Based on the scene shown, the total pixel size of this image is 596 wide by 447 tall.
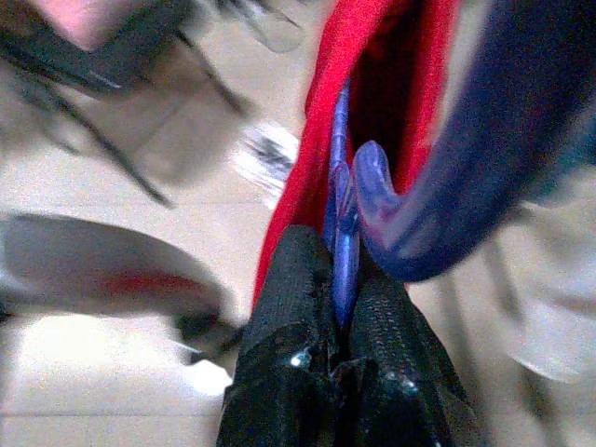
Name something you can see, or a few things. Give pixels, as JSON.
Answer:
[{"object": "smooth blue plastic hanger", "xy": [345, 218]}]

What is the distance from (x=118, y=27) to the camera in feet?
3.056

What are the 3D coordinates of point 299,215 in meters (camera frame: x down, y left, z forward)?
(-0.001, 0.000, 0.109)

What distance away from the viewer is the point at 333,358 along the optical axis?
6.2 cm

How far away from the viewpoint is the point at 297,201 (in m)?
0.108

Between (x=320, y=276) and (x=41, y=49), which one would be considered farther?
(x=41, y=49)

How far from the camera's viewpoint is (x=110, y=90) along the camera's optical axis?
33.49 inches

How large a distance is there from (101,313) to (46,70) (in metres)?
0.830

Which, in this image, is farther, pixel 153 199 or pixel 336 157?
pixel 153 199

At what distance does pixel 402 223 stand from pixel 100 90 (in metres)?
0.973

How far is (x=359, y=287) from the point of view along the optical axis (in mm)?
70

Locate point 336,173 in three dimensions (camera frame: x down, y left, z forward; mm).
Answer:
(-11, -9, 90)

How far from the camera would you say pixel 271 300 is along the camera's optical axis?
0.065 m

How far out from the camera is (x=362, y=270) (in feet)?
0.236

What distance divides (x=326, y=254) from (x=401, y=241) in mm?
20

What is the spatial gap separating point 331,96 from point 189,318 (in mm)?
471

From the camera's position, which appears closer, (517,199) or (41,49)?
(517,199)

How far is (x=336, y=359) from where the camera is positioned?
0.205ft
